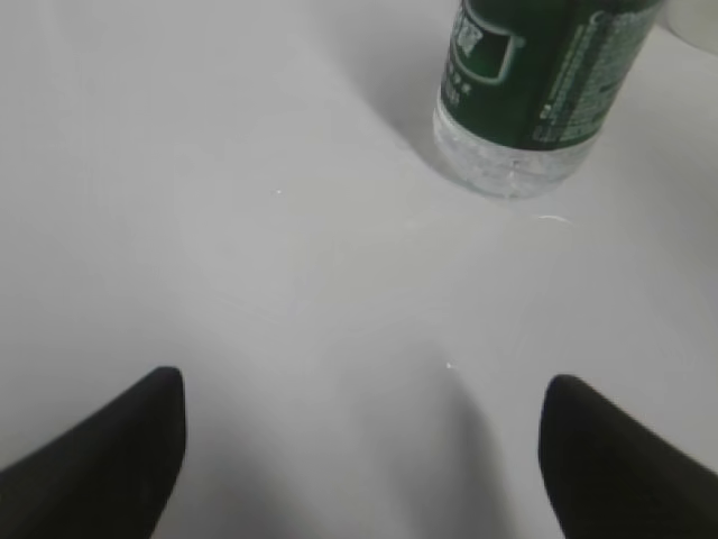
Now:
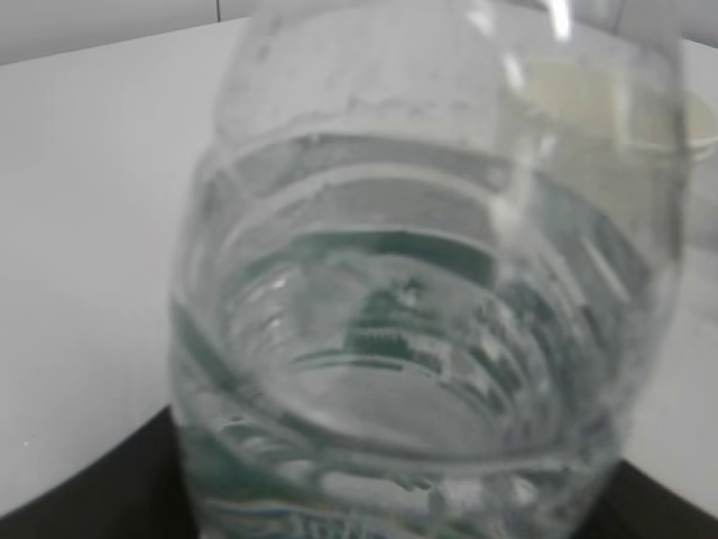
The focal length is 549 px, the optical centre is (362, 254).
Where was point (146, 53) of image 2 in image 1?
out of view
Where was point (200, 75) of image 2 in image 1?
out of view
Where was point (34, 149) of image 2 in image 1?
out of view
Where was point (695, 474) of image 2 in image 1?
out of view
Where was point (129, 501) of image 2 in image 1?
on the gripper
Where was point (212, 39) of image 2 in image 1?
out of view
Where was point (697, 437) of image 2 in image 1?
out of view
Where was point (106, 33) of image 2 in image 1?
out of view
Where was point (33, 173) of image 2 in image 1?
out of view
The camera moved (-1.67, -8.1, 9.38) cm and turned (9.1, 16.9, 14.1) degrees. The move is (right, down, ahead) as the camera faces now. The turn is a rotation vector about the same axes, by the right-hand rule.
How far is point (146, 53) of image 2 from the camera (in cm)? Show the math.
In image 1: out of view, so can't triangulate
Depth: about 38.3 cm
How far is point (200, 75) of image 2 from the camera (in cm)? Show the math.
In image 1: out of view, so can't triangulate
Depth: about 37.3 cm
